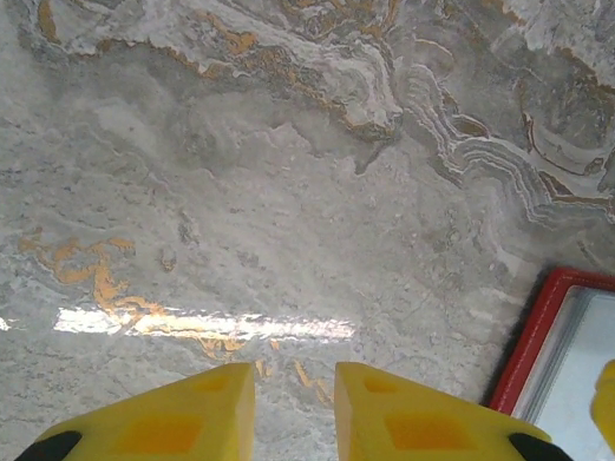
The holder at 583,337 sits 20 cm from the camera.
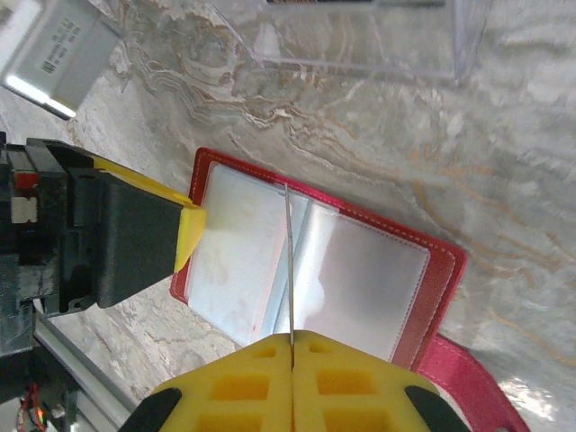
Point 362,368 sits 7 cm from the camera.
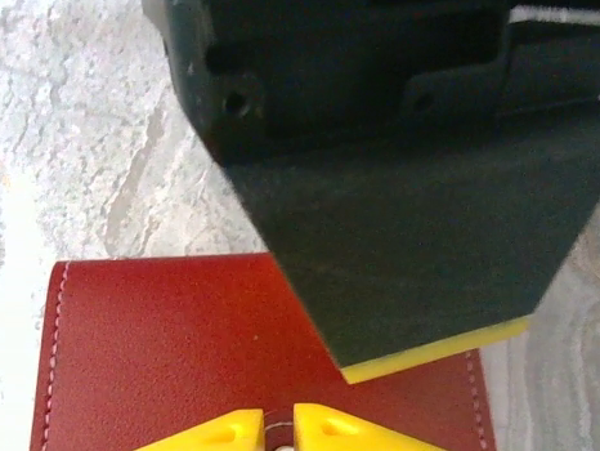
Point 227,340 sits 12 cm from the camera.
